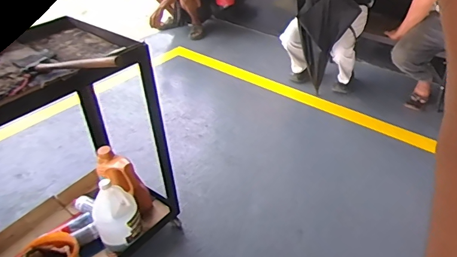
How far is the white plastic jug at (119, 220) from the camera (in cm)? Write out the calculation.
Endpoints: (100, 179), (128, 245)
True size ≈ 25.8 cm
Size in the image = sqrt((128 - 100)^2 + (245 - 179)^2) = 72 px
Focal length ≈ 400 px
Distance = focal length * true size / size in the image = 400 * 25.8 / 72 = 143.3 cm
